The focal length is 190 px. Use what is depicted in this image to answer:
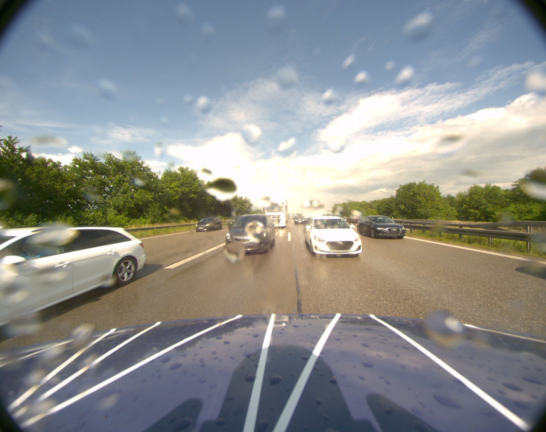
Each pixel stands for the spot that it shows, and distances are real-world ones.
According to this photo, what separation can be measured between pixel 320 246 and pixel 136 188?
976 inches

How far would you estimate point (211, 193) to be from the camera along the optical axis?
40.2m

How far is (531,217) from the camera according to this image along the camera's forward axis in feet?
87.5

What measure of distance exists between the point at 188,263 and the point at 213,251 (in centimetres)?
238

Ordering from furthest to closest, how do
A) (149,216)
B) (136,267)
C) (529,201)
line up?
(529,201)
(149,216)
(136,267)

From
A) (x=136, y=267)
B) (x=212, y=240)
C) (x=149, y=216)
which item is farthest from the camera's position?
(x=149, y=216)

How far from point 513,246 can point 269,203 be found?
19.3m

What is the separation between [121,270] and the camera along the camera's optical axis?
4.32 meters

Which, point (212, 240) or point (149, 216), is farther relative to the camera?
point (149, 216)

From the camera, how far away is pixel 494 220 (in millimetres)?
31948

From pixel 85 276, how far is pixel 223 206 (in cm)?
4519

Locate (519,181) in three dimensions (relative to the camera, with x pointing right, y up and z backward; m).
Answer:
(47.73, 7.19, -37.25)

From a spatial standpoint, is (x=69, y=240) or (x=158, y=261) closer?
(x=69, y=240)

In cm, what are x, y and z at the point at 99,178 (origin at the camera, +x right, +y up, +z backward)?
(-1782, 401, -1961)

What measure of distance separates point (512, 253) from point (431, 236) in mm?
4354

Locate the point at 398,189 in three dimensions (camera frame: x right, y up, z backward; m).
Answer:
(40.17, 9.35, -61.73)

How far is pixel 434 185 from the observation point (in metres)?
49.0

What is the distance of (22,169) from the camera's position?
49.3 feet

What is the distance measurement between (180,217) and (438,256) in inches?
1248

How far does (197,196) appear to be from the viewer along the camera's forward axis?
34885 millimetres

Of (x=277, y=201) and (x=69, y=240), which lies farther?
(x=277, y=201)

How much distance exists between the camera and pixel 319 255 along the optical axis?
272 inches

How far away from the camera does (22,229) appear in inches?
448
